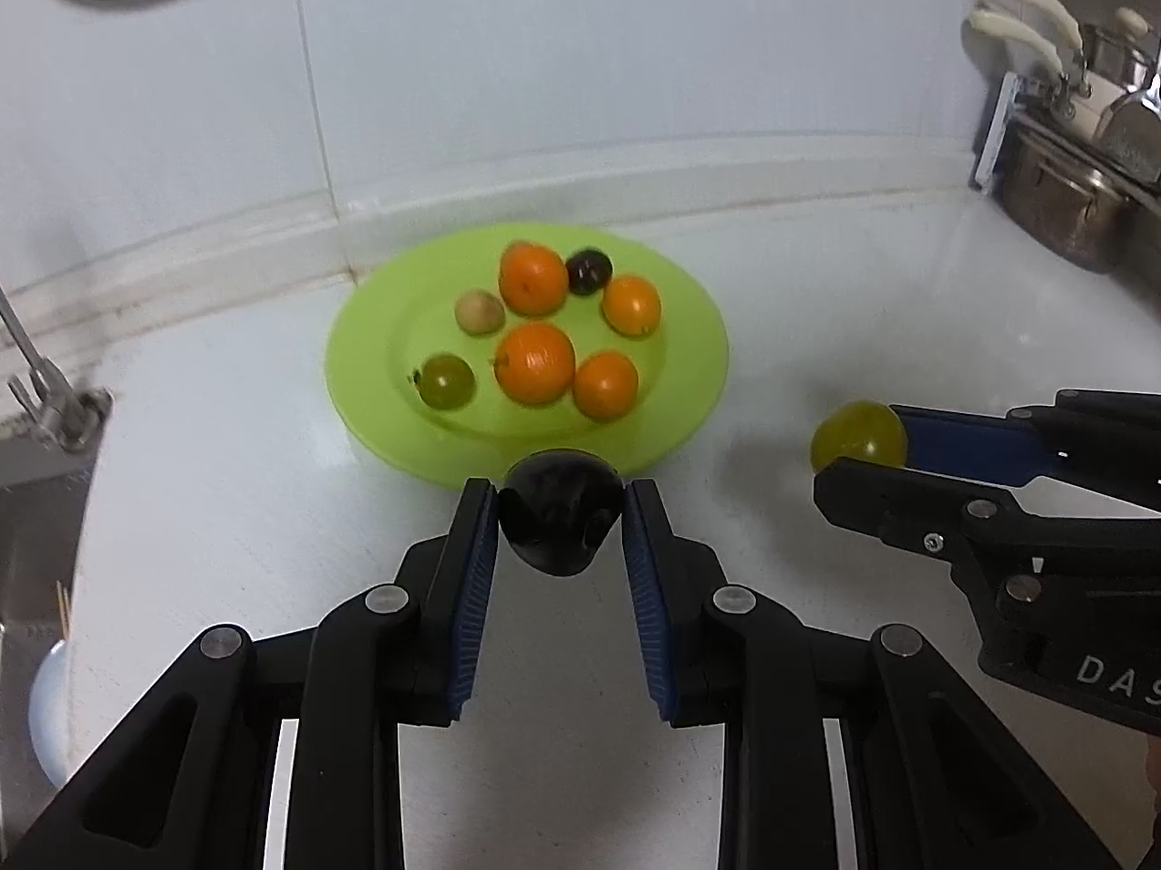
Cutting a taut straight cable from the camera to each object, which object, the small dark fruit at pixel (589, 270) or the dark plum, gets the shorter cable?
Answer: The dark plum
Suppose the dark plum and the small dark fruit at pixel (589, 270) were aligned directly in front of the lens, one behind the other. Which would be hidden, the small dark fruit at pixel (589, 270) or the dark plum?
Answer: The small dark fruit
